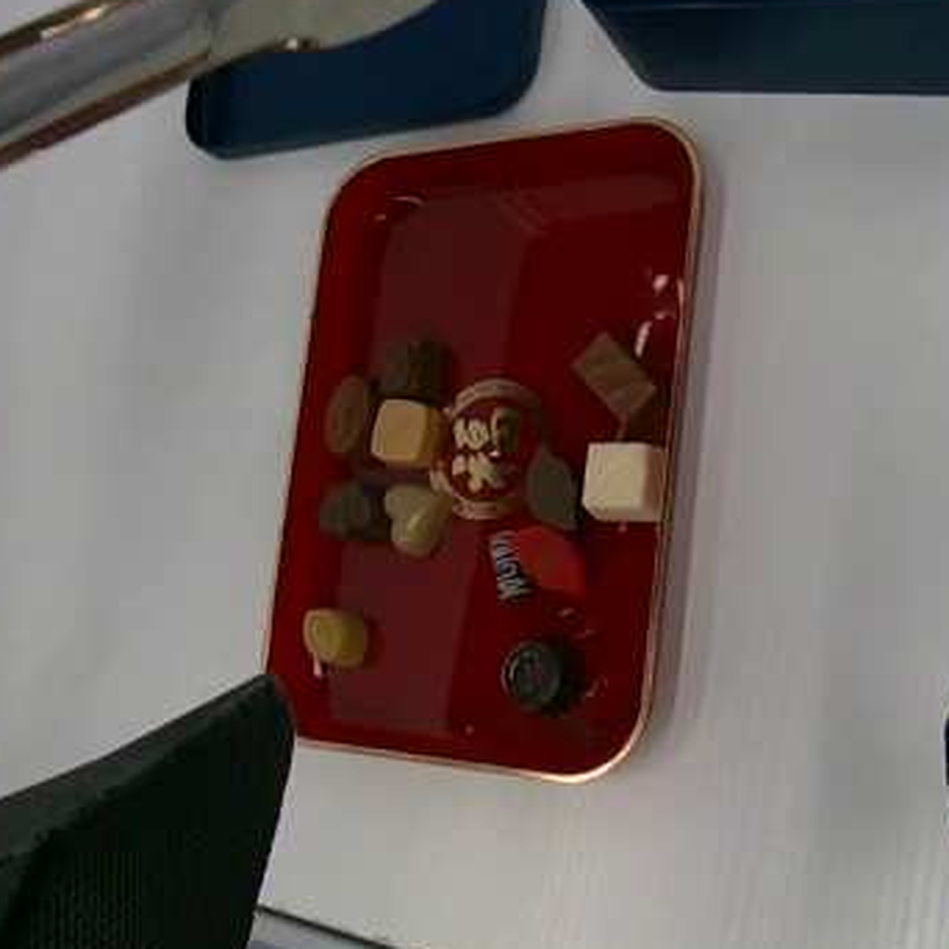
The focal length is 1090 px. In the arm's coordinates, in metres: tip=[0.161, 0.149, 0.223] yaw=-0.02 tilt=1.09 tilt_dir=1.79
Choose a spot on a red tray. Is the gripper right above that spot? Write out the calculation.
Red tray: at (514, 251)
Going straight down, the gripper lands at: (913, 745)
Error right in the picture ≈ -0.148 m
Error up in the picture ≈ 0.194 m
Picture right, in the arm's axes = (cos(yaw), sin(yaw)) = (cos(-0.02), sin(-0.02)) = (1.000, -0.020)
Picture up, in the arm's axes = (-sin(yaw), cos(yaw)) = (0.020, 1.000)
Move = error right × picture right + error up × picture up = -0.148 × (1.000, -0.020) + 0.194 × (0.020, 1.000) = (-0.144, 0.197) m
New position = tip + move = (0.161, 0.149) + (-0.144, 0.197) = (0.017, 0.346) m
Length of the move = √((-0.144)² + 0.197²) = 0.244 m
Lined up (within 0.02 m)? 0.244 ≥ 0.02, so no
